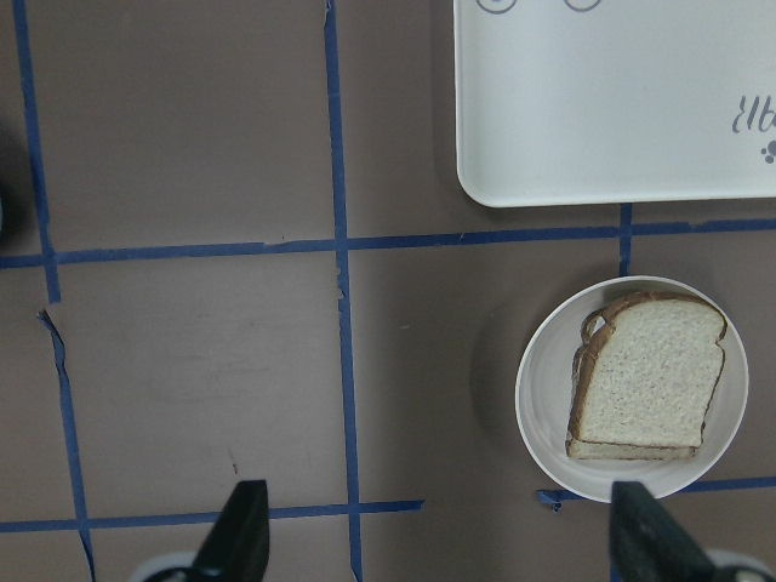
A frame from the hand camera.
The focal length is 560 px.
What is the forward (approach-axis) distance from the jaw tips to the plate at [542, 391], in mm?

Approx. 306 mm.

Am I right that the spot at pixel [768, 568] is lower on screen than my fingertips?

Yes.

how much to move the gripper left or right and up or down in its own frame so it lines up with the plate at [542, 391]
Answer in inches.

4.5 in to the right, then 2.3 in down.

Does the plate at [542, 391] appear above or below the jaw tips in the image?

Above.

